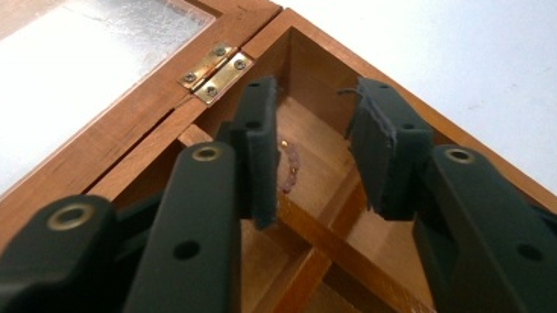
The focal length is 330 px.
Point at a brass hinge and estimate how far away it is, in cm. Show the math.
Pixel: (225, 64)
Endpoints: (194, 93), (236, 51)
Apparent size = sqrt((236 - 194)^2 + (93 - 51)^2) = 59 px
Actual size ≈ 2.3 cm
Depth = focal length * actual size / apparent size = 330 * 2.3 / 59 = 12.9 cm
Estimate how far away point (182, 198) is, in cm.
6.0
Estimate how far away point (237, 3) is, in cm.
13.9
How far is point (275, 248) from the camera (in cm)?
14.1
